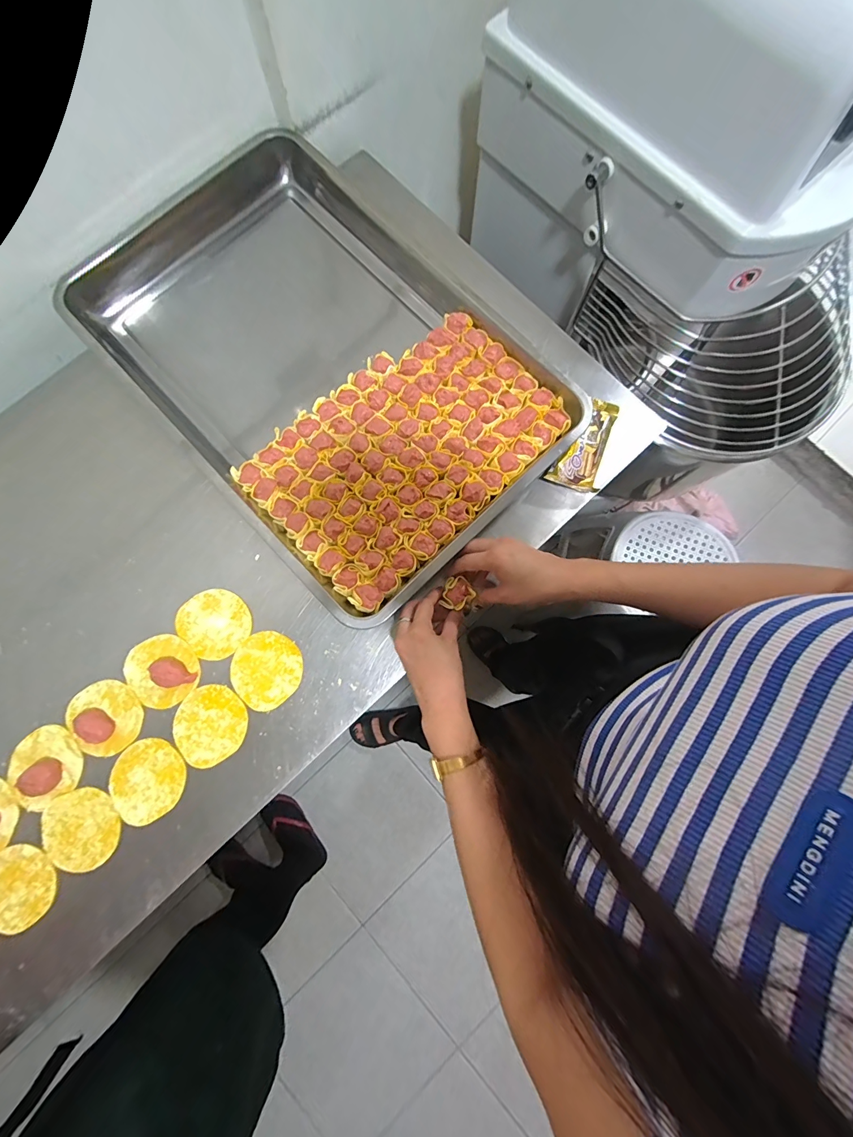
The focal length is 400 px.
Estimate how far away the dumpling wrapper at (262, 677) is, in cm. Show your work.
Edges: (266, 630), (266, 713)
True size: about 9.7 cm
Apparent size = 713 - 630 = 83 px
Distance = focal length * true size / apparent size = 400 * 9.7 / 83 = 46.7 cm
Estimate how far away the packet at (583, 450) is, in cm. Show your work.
Edges: (597, 399), (567, 488)
True size: about 11.6 cm
Apparent size = sqrt((597 - 567)^2 + (488 - 399)^2) = 94 px
Distance = focal length * true size / apparent size = 400 * 11.6 / 94 = 49.4 cm
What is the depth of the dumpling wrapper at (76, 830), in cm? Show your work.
Edges: (80, 787), (80, 874)
True size: about 9.6 cm
Apparent size = 874 - 787 = 87 px
Distance = focal length * true size / apparent size = 400 * 9.6 / 87 = 44.1 cm
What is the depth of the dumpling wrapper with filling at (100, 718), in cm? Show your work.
Edges: (75, 739), (138, 698)
True size: about 8.5 cm
Apparent size = sqrt((138 - 75)^2 + (739 - 698)^2) = 75 px
Distance = focal length * true size / apparent size = 400 * 8.5 / 75 = 45.3 cm
